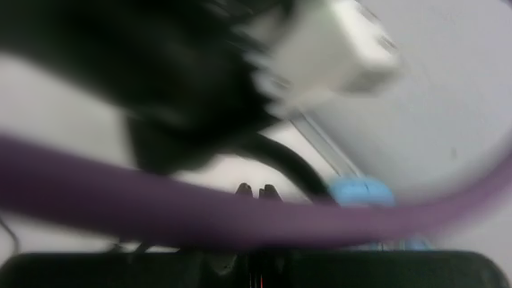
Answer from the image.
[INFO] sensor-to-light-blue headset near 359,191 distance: 48.6 centimeters.
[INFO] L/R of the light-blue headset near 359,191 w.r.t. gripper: Right.
